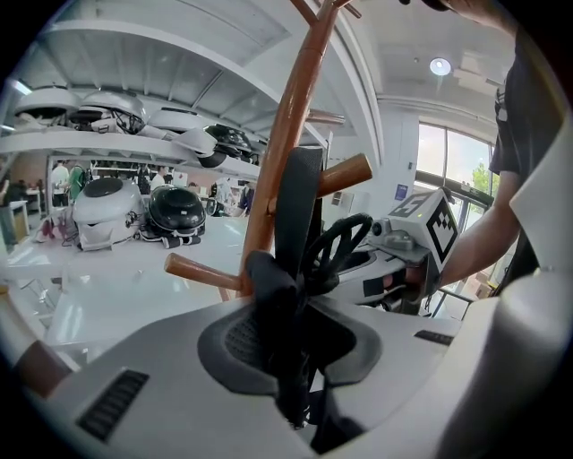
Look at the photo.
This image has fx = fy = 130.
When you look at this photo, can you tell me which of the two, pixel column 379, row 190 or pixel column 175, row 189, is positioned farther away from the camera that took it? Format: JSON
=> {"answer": "pixel column 379, row 190"}
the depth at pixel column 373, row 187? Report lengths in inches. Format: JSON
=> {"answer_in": 149.1}
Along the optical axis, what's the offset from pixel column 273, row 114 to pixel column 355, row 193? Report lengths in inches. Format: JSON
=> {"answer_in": 129.3}
